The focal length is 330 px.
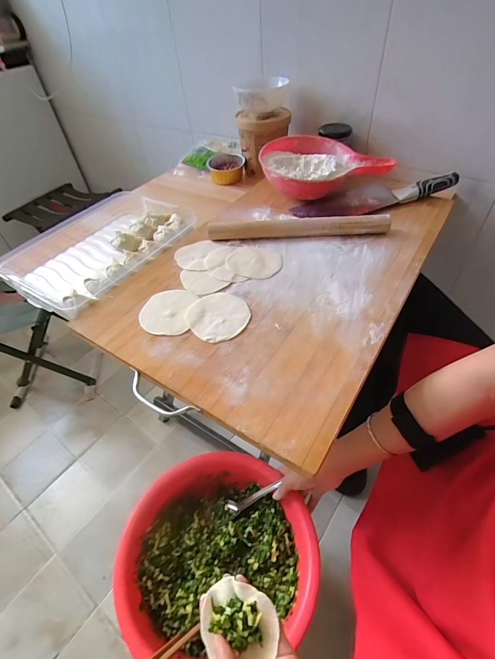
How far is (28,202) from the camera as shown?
127.2cm

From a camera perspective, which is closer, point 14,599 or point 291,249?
point 291,249

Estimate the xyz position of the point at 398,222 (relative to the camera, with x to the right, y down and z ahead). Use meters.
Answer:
(0.251, -0.177, 0.539)

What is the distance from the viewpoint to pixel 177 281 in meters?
0.473

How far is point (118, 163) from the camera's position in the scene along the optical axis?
121.2 centimetres

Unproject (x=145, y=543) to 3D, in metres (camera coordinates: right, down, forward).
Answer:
(-0.154, 0.326, 0.493)

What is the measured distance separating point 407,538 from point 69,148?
1569mm

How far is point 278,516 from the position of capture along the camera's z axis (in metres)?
0.527

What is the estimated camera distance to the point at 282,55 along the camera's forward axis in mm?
686

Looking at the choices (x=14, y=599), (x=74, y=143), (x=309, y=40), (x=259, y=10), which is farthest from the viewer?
(x=74, y=143)

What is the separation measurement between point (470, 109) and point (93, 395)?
1.200 m

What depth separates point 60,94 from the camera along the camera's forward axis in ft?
3.707

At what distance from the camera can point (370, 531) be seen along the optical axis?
1.459ft

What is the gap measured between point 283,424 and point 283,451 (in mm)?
27

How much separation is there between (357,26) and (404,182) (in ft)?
0.957

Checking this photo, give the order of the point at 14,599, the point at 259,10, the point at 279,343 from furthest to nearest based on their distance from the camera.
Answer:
the point at 14,599 → the point at 259,10 → the point at 279,343

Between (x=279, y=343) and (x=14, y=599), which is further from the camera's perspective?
(x=14, y=599)

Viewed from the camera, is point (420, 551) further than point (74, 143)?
No

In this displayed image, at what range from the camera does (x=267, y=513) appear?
533mm

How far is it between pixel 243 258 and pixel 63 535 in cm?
79.4

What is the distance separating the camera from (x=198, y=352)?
377 millimetres

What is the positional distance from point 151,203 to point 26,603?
34.90 inches

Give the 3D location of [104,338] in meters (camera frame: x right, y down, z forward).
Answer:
(-0.177, 0.012, 0.404)
